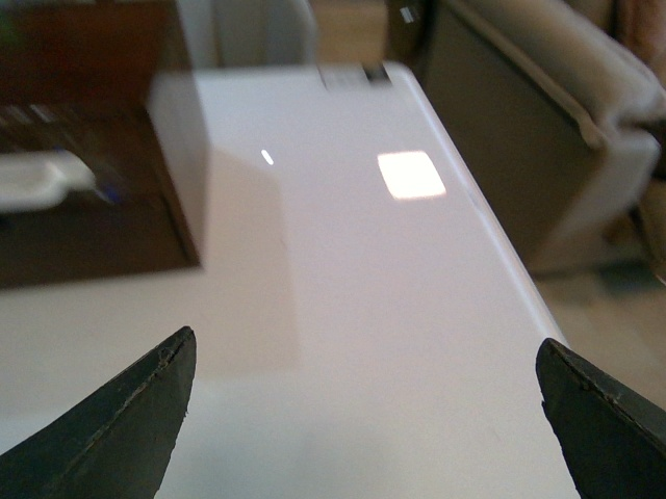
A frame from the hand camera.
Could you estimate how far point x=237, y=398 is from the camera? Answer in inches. 15.4 inches.
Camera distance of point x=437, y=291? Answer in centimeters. 48.9 centimeters.
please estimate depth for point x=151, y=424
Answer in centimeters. 8.0 centimeters.
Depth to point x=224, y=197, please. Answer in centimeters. 57.2 centimeters.
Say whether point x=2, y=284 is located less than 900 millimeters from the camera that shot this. Yes.
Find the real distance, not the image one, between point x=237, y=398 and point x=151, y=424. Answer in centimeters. 33.2 centimeters.
